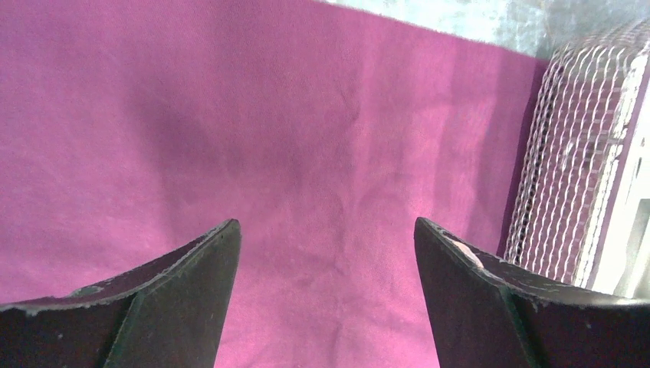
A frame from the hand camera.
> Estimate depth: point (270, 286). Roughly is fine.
It's 19 centimeters away.
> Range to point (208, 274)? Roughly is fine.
Around 11 centimeters.
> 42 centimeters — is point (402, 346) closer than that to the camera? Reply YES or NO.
YES
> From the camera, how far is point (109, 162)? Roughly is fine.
15 centimeters.
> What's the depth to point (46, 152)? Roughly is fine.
Roughly 14 centimeters from the viewpoint.
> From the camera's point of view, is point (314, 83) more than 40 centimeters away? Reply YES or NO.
NO
